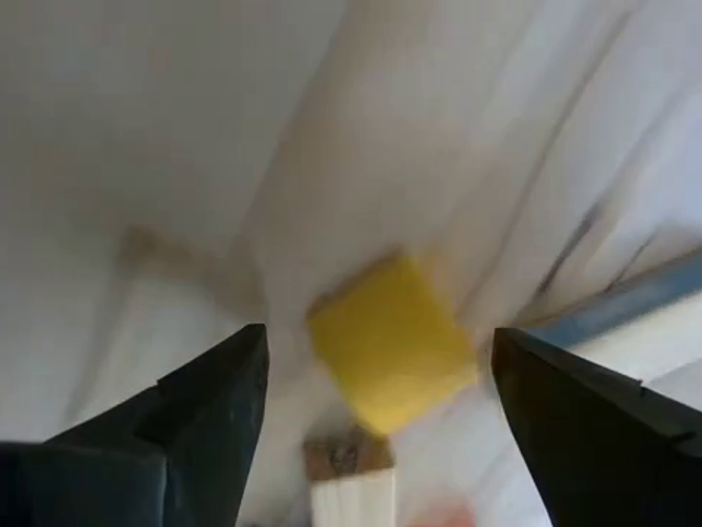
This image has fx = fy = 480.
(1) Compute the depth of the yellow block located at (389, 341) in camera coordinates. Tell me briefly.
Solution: The yellow block located at (389, 341) sits about 105 mm away.
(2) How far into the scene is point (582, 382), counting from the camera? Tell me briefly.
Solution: I'd say 77 mm.
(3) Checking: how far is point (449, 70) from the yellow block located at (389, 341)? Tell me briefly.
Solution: They're about 58 mm apart.
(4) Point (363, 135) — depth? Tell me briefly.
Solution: Roughly 98 mm from the viewpoint.
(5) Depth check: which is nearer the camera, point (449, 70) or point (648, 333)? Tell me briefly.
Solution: Point (449, 70) is nearer the lens.
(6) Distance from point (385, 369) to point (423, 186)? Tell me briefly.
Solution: I get 41 mm.
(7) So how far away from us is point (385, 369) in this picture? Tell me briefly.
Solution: Roughly 104 mm.
